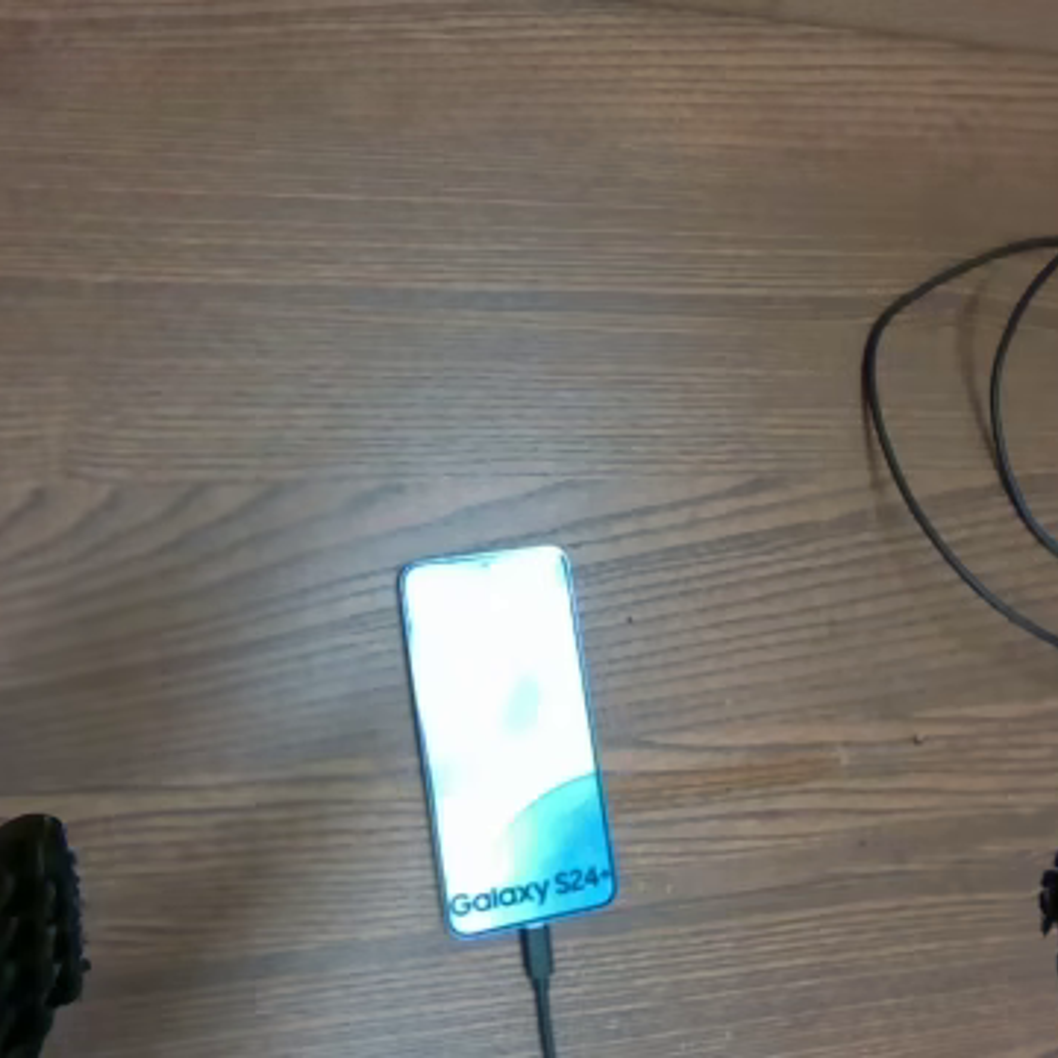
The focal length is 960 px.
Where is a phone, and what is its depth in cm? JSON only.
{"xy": [489, 603], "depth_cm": 41.7}
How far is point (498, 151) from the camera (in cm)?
46.4
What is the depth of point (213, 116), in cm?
43.1
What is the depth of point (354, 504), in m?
0.42
